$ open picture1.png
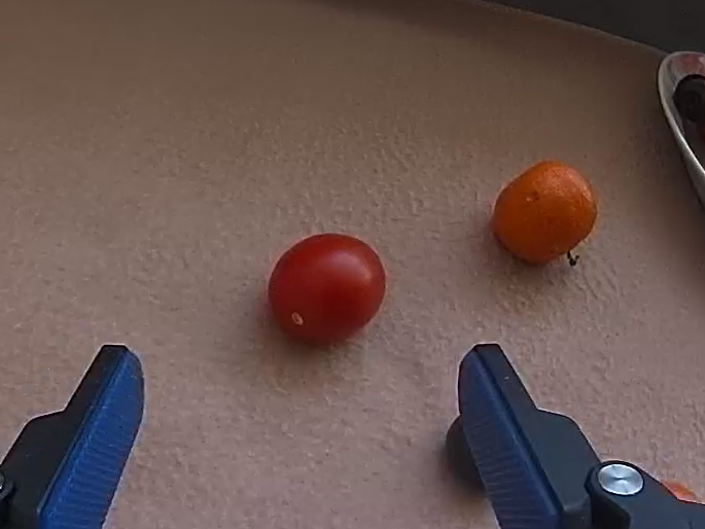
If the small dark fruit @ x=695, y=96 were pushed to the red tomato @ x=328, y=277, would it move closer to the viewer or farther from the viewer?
closer

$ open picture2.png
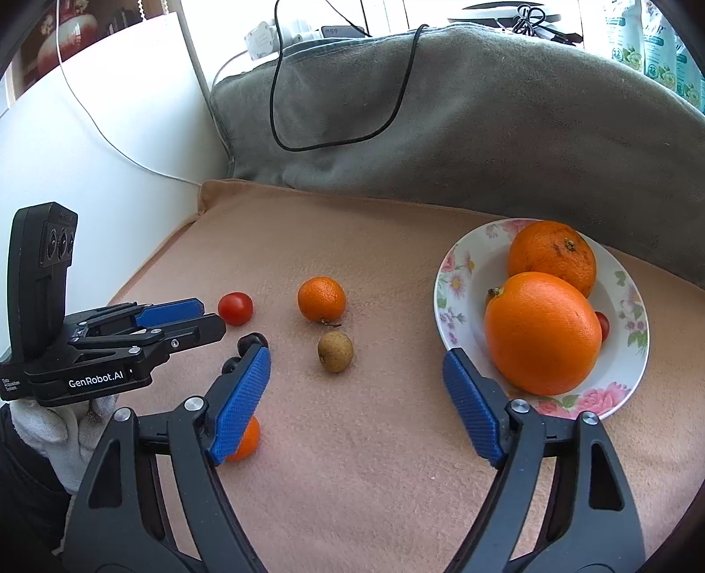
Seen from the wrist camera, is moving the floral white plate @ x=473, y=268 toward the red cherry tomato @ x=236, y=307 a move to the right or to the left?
left

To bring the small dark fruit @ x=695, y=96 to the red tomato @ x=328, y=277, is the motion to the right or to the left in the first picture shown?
left

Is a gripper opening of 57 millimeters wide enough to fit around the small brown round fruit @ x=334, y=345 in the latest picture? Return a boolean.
true

